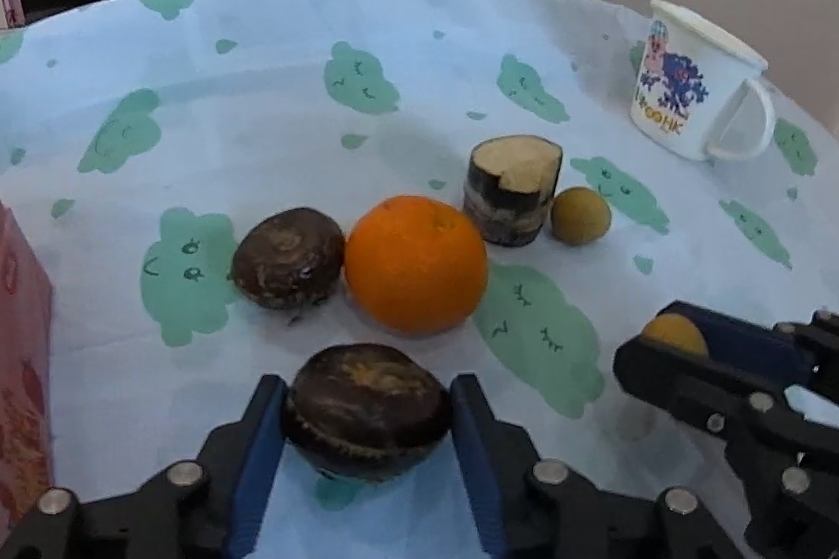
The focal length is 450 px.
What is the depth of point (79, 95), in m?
0.224
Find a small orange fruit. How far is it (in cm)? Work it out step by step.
Location: (415, 255)
Opposite edges: (344, 258), (487, 271)
Apparent span = √((487 − 344)² + (271 − 258)²) = 144 px
True span ≈ 4.5 cm
Depth = focal length × true span ÷ apparent span = 450 × 4.5 ÷ 144 = 14.1 cm
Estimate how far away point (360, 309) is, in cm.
15.8
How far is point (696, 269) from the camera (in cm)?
18.5
